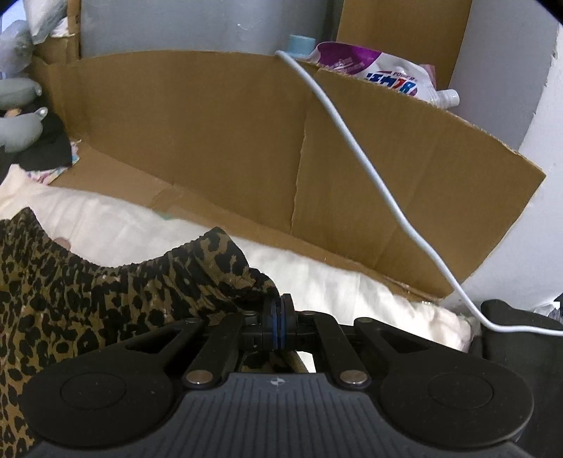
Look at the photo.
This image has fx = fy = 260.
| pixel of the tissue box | tissue box not visible |
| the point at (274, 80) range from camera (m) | 0.233 |
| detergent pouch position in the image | (380, 70) |
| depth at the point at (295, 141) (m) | 0.265 |
